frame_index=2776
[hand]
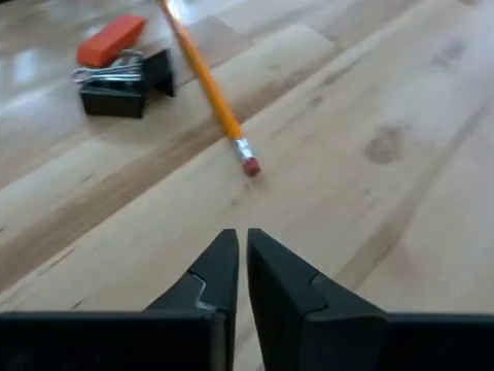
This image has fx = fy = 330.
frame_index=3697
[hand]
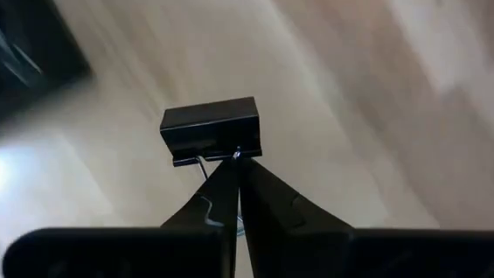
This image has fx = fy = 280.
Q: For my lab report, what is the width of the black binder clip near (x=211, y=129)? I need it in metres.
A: A grasp on the black binder clip near (x=211, y=129) requires a jaw opening of about 0.021 m.
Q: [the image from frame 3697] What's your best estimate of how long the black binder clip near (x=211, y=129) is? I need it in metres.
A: The length of the black binder clip near (x=211, y=129) is about 0.034 m.
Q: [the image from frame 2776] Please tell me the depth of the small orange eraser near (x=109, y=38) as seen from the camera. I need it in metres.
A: Measured from the camera, the small orange eraser near (x=109, y=38) is 0.193 m away.
